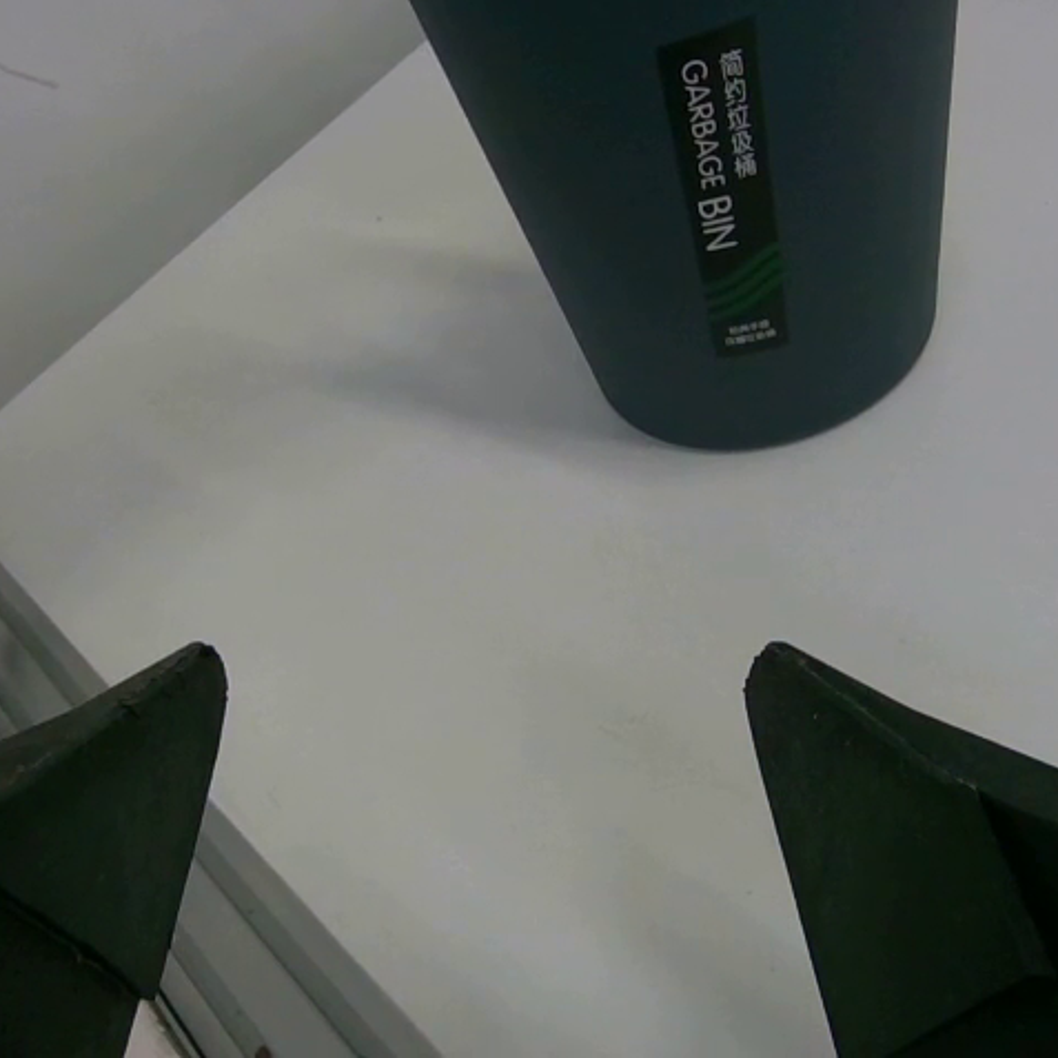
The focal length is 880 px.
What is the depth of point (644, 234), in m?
0.288
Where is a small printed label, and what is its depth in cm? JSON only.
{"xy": [710, 72], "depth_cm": 24.1}
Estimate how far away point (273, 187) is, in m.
0.717
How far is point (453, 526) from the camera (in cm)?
40.3
